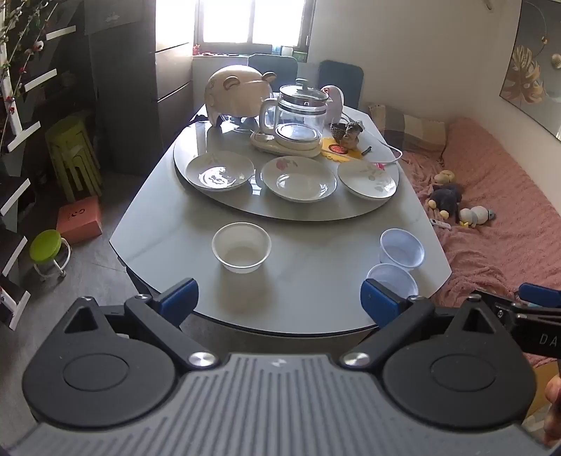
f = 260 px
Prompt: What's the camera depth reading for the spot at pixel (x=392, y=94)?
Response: 180 cm

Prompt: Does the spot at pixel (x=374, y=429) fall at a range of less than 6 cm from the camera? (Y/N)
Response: Y

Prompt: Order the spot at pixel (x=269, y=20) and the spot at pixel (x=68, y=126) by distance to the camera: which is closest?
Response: the spot at pixel (x=68, y=126)

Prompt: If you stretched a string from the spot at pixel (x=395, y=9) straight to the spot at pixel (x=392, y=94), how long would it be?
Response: 73 cm

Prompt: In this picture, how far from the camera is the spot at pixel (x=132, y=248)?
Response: 53 cm

